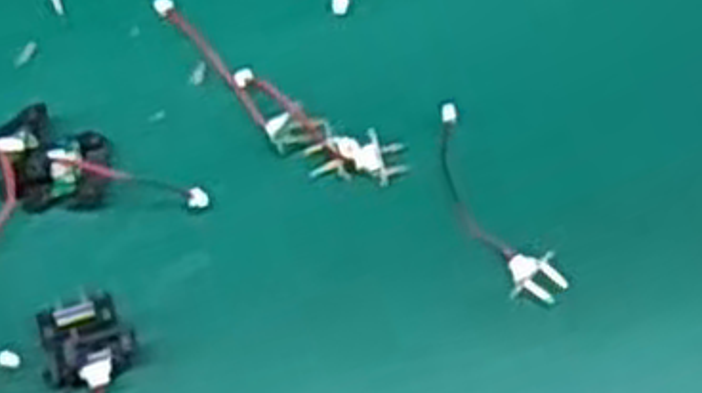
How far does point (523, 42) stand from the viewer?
1.470ft

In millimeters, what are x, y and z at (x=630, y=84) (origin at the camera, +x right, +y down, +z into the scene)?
(80, -32, 446)

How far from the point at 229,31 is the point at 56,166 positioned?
0.220 feet

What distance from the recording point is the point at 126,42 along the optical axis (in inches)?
17.41

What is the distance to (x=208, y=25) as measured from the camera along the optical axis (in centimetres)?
44.6

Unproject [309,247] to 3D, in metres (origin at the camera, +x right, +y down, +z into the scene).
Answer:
(-0.011, 0.014, 0.420)

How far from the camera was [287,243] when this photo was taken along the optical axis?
0.419 m

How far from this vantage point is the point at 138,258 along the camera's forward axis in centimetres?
41.5

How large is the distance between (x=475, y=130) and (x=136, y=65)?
0.100 meters

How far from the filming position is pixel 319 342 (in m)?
0.411

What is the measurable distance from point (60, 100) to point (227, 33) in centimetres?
5.3

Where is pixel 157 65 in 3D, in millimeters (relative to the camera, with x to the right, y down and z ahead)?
(-56, -38, 439)

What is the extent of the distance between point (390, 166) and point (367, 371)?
0.195 ft

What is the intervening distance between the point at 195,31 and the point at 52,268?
83 millimetres

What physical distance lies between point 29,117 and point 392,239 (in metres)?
0.107

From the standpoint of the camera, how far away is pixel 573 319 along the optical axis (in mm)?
420

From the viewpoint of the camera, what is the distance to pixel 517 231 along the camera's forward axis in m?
0.427

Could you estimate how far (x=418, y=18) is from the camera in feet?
1.474
